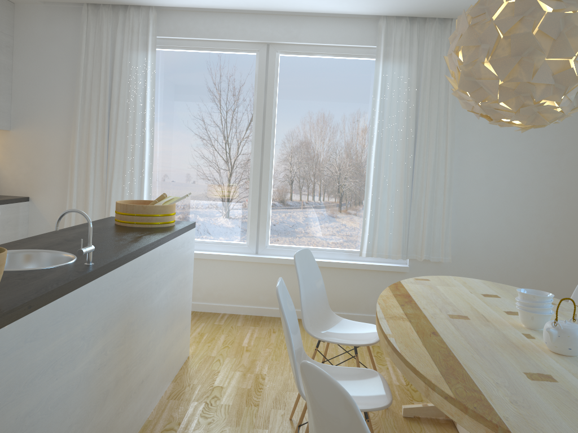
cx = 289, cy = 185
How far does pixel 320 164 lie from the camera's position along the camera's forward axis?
14.9 ft

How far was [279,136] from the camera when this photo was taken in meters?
4.55

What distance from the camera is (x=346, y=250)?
4.54 metres

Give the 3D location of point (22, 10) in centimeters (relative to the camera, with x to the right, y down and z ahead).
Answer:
(-242, -158, 453)

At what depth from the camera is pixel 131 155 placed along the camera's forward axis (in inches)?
175

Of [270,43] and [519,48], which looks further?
[270,43]

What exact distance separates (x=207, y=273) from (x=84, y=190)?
4.38 feet

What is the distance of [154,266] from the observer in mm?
2622

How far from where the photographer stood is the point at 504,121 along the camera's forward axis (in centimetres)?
212

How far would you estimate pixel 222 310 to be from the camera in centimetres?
454

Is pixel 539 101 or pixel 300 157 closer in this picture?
pixel 539 101

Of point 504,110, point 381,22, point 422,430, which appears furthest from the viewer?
point 381,22

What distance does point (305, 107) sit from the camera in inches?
178

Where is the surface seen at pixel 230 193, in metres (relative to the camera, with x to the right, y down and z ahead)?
(-0.54, 0.08, 4.60)

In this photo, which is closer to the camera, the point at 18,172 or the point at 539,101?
the point at 539,101

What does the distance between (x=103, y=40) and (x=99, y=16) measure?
23 cm

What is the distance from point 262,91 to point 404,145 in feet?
4.42

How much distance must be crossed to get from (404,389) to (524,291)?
1.26 meters

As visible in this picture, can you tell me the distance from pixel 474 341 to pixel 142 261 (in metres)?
1.53

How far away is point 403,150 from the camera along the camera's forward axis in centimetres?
430

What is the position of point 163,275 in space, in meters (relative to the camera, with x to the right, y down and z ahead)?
(-0.70, 0.51, 2.78)

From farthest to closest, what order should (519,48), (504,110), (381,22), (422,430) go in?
(381,22) → (422,430) → (504,110) → (519,48)

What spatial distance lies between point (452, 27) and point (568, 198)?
1789 mm
